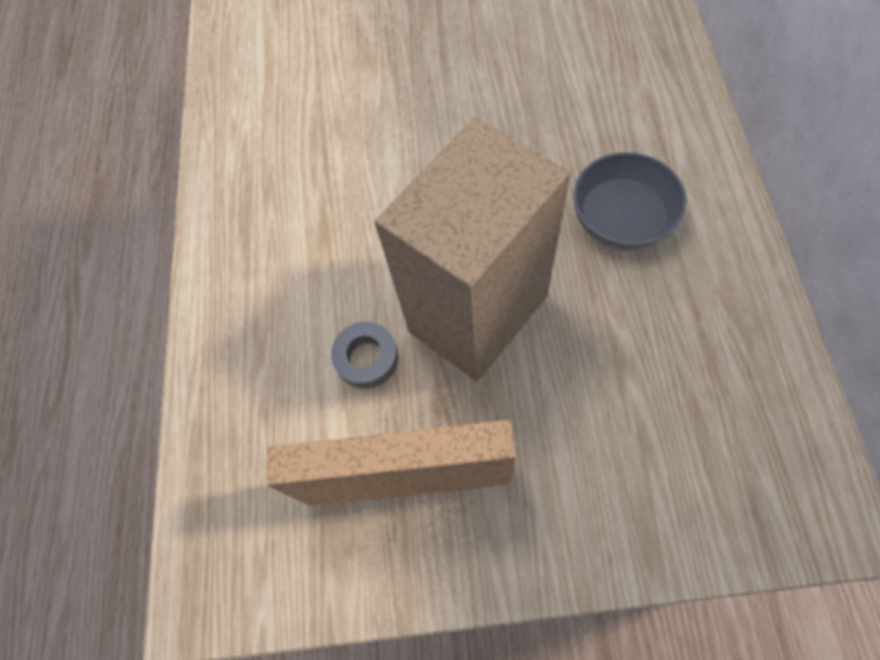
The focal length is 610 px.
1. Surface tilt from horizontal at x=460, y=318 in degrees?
90 deg.
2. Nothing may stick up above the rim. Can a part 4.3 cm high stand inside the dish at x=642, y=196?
No.
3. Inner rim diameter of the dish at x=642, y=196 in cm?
10.2 cm.
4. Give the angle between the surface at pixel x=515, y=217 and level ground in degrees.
0 deg.
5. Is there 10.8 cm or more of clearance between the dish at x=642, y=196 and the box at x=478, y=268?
No.
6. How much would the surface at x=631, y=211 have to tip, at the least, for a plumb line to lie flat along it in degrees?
90 deg.
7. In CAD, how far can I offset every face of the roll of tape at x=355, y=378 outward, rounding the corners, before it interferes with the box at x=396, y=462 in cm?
7.4 cm.
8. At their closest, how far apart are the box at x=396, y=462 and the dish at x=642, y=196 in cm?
22.0 cm.
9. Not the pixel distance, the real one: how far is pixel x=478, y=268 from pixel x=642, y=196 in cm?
30.8 cm.
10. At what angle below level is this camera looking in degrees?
66 deg.
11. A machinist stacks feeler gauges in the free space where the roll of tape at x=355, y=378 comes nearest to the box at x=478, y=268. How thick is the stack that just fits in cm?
1.7 cm.
